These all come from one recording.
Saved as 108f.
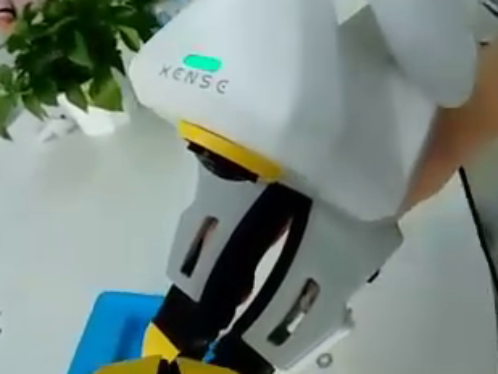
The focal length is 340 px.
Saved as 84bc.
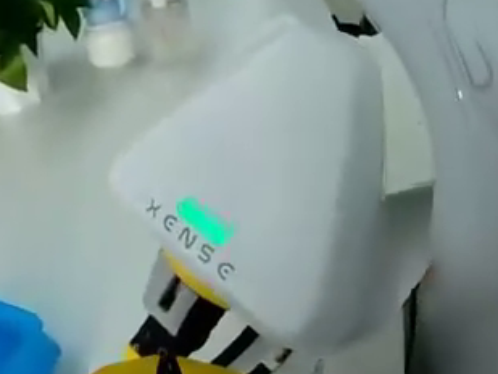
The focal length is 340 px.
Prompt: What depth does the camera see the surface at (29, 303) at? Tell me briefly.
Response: About 25.9 centimetres from the camera.

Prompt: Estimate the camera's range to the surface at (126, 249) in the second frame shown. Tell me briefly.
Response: About 30.9 centimetres.

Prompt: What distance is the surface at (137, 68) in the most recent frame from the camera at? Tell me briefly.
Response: About 60.3 centimetres.

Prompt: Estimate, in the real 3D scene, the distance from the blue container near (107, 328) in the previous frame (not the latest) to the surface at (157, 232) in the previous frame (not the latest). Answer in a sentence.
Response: I get 14.7 centimetres.

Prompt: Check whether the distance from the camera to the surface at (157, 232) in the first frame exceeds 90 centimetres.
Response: No

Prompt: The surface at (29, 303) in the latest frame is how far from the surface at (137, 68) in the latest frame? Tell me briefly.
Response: Best guess: 48.7 centimetres.

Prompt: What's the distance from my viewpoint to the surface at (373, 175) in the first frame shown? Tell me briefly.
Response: About 7.1 centimetres from the camera.

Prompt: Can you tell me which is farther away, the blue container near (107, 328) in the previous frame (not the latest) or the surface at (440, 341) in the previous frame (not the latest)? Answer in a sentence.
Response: The blue container near (107, 328) in the previous frame (not the latest) is farther.

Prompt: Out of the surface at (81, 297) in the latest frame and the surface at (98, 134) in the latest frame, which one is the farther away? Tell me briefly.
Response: Looks like the surface at (98, 134) in the latest frame.

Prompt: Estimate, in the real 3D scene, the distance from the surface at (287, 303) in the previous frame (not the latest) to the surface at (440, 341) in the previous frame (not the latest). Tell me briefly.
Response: Around 23.2 centimetres, point to point.

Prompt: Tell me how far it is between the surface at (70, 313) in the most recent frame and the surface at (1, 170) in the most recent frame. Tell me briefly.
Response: Roughly 28.7 centimetres.

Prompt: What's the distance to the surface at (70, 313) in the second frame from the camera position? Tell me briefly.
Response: Maybe 25.6 centimetres.

